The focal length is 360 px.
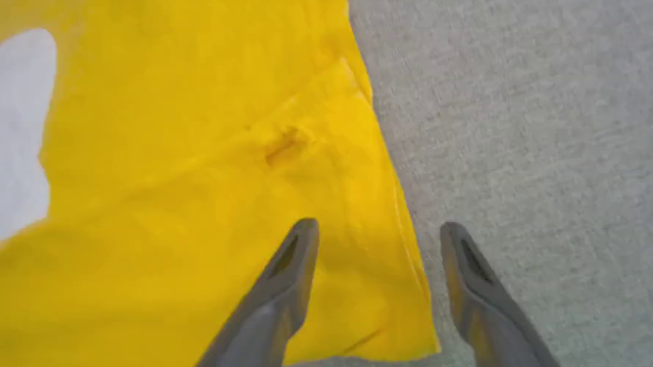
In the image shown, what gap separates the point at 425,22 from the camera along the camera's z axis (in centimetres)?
12.7

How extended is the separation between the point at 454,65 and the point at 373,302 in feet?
0.269

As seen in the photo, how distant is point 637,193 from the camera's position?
0.304 ft

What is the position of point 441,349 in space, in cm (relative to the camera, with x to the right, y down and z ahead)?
(3.3, 4.8, 10.0)

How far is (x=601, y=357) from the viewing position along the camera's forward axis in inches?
3.35

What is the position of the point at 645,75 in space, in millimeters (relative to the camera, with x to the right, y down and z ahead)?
(97, -33, 101)

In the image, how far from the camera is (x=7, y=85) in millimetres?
193

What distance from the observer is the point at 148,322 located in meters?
0.128

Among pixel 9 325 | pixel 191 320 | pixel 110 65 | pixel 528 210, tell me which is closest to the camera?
pixel 528 210

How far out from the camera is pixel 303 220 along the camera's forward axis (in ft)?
0.347

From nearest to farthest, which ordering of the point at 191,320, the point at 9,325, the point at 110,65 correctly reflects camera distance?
the point at 191,320 < the point at 9,325 < the point at 110,65

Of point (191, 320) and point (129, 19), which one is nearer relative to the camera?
point (191, 320)

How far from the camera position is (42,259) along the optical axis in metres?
0.146

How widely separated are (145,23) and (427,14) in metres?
0.123

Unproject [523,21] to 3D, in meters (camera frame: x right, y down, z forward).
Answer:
(0.066, -0.055, 0.117)

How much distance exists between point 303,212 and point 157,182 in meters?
0.057

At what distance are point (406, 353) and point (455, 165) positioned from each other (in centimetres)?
5.9

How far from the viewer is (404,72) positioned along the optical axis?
12.5cm

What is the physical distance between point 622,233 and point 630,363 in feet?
0.112

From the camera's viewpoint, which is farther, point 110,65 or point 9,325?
point 110,65

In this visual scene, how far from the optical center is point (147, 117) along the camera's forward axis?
15.4 centimetres

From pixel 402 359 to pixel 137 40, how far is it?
0.551ft

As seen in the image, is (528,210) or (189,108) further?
(189,108)
